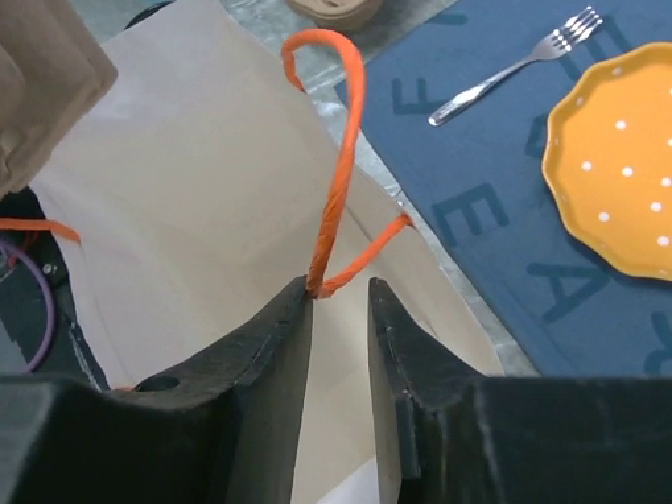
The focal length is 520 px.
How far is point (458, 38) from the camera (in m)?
0.478
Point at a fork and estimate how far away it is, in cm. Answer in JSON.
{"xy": [544, 50], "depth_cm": 45.8}
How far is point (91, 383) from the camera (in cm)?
49.0
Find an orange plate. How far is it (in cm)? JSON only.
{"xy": [670, 164], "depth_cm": 40.5}
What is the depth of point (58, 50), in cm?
14.2
